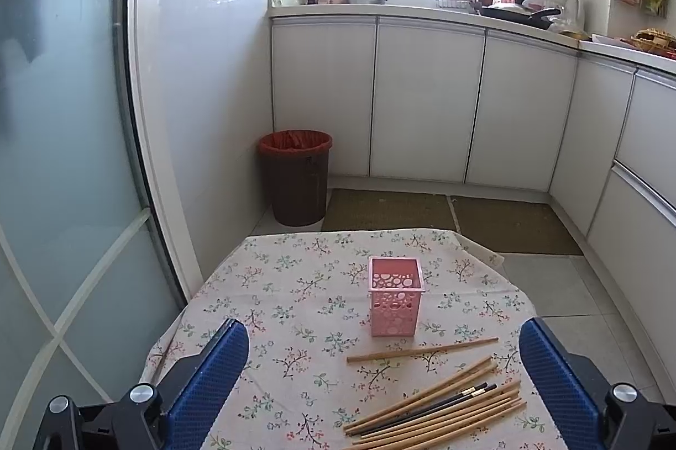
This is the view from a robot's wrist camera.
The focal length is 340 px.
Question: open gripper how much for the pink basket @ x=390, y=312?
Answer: Around 6.8 centimeters.

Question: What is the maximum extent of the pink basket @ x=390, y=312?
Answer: Around 11.8 centimeters.

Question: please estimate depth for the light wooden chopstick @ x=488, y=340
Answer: Around 49.9 centimeters.

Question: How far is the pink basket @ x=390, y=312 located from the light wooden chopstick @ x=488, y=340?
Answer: Around 16.7 centimeters.

